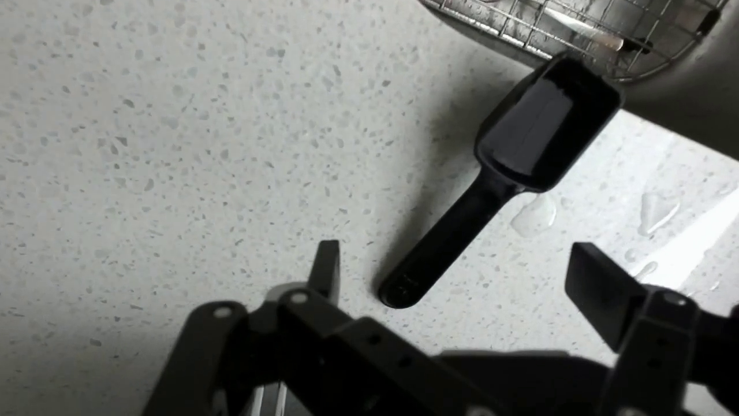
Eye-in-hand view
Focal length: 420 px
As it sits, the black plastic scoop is 27mm tall.
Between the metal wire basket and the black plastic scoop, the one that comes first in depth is the black plastic scoop.
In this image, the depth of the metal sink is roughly 418mm.
